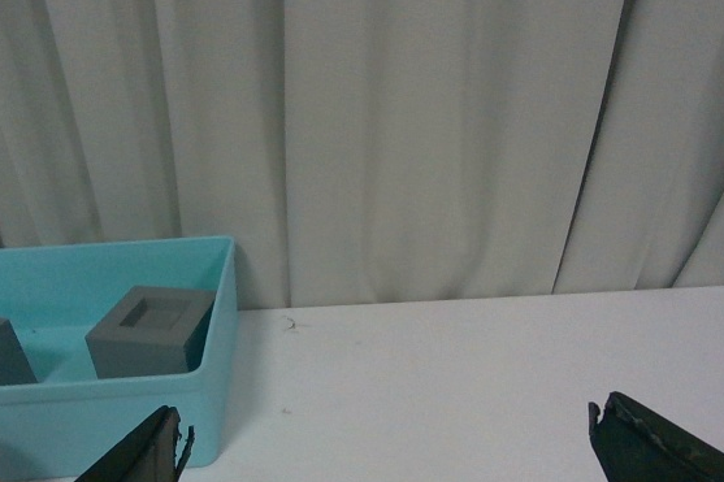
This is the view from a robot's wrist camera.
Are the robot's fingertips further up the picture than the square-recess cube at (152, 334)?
No.
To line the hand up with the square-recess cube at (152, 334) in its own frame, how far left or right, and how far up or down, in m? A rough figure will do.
Left by 0.16 meters / down by 0.18 meters.
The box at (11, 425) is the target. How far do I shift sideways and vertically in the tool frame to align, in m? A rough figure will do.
Left by 0.24 meters / down by 0.20 meters.
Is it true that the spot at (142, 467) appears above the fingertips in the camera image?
No.
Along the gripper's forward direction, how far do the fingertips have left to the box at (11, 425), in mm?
201 millimeters.
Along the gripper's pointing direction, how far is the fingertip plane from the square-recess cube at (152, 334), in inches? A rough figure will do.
11 inches.
